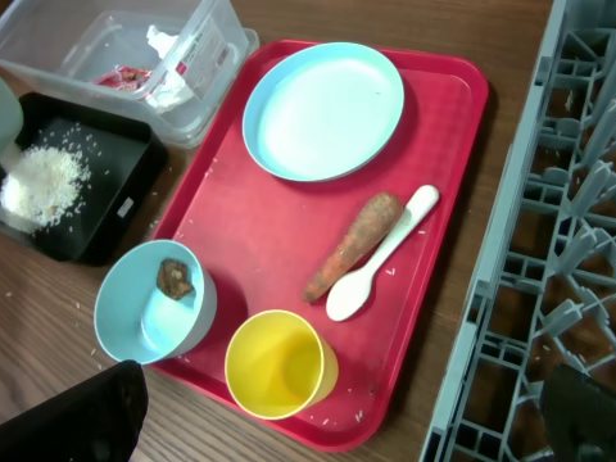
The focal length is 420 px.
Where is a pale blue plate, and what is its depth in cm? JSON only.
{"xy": [326, 102], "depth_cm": 48.1}
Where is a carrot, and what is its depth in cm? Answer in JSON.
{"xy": [377, 217], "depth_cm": 37.8}
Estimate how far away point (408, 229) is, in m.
0.39
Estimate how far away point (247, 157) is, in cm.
48.2
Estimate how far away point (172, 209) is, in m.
0.47
